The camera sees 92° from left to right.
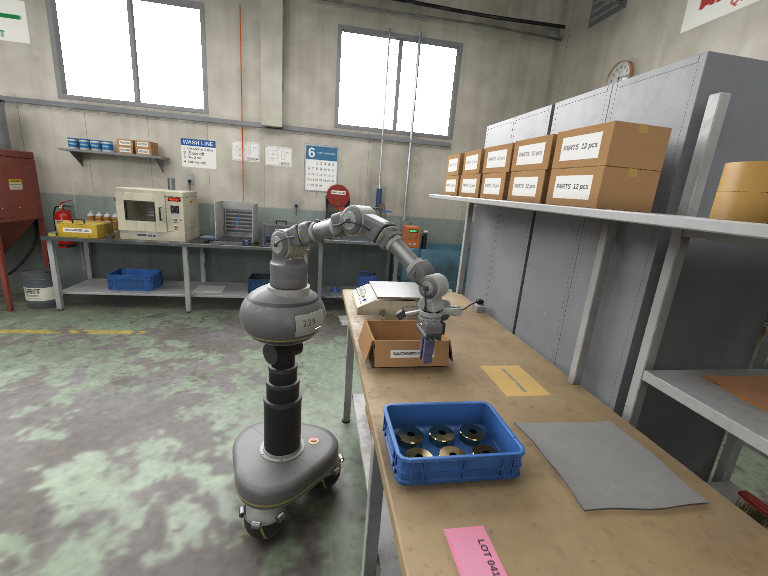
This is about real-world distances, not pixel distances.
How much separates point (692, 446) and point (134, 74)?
17.298ft

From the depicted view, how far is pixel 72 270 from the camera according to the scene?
4266 mm

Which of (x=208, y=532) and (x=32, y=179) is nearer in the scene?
(x=208, y=532)

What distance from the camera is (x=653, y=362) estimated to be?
1.03 metres

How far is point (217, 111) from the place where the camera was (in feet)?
13.41

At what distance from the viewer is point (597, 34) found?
12.603 feet

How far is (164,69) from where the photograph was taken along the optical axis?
3.98 metres

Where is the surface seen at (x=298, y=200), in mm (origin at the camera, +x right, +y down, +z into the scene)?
(-1018, -1042, 4445)

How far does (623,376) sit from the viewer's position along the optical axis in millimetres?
1097

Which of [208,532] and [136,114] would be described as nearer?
[208,532]

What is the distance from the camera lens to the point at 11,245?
3.89 m

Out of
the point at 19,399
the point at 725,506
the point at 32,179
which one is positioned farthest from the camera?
the point at 32,179

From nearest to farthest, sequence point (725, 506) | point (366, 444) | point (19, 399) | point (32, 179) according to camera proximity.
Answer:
point (725, 506) → point (366, 444) → point (19, 399) → point (32, 179)

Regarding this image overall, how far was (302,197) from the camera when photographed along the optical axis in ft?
14.67

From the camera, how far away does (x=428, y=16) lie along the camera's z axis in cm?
410.8

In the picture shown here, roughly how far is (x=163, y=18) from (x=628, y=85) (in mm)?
4629

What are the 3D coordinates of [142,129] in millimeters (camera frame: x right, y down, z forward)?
(-2598, -1705, 4015)

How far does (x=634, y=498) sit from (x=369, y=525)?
81.4cm

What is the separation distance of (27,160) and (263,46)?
8.709 feet

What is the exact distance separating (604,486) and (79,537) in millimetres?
1903

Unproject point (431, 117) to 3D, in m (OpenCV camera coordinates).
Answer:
(0.580, -2.082, 4.559)

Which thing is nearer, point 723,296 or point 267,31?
point 723,296

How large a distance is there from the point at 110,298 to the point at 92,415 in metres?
2.51
